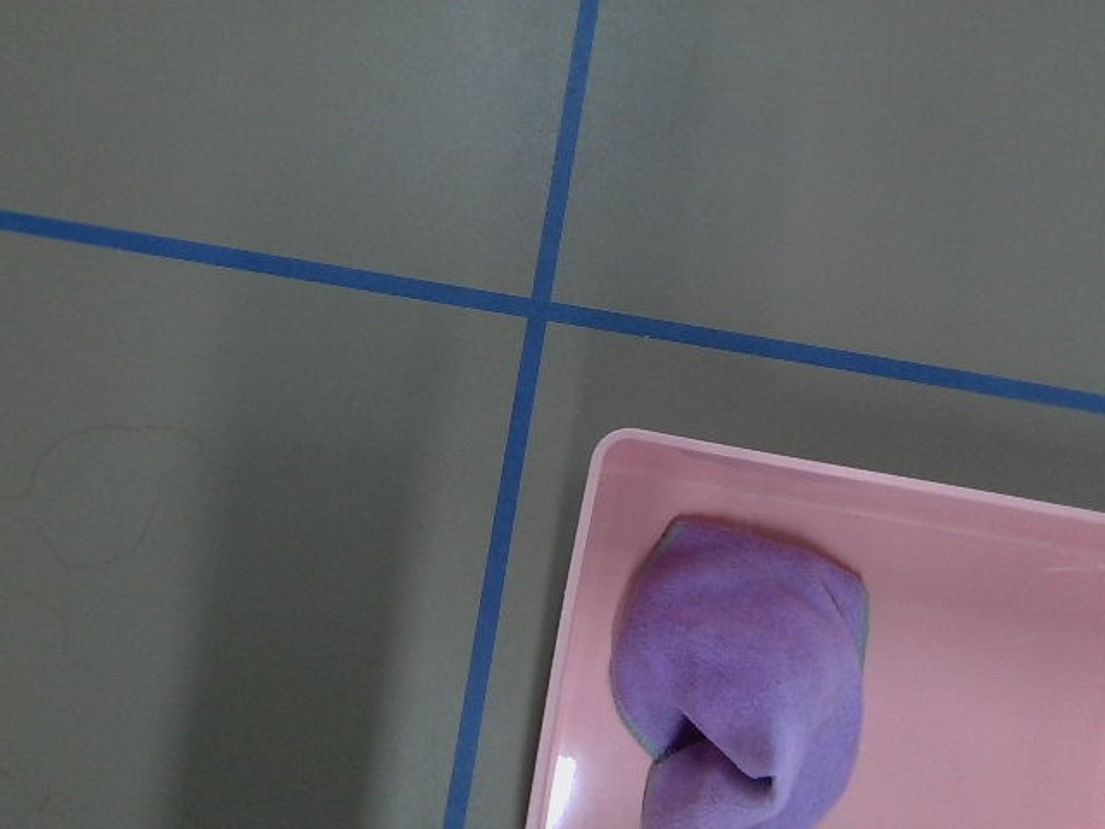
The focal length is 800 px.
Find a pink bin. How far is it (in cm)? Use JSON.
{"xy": [985, 686], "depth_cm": 39.8}
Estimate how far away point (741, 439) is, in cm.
40.8
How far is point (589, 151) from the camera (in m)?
0.42
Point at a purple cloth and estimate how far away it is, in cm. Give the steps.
Location: (738, 643)
Endpoints: (611, 671), (861, 684)
Size in pixels = √((861 − 611)² + (684 − 671)²) = 250 px
Real size ≈ 11.3 cm
Distance from the camera = focal length × real size ÷ size in pixels = 800 × 11.3 ÷ 250 = 36.2 cm
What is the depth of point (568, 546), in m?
0.40
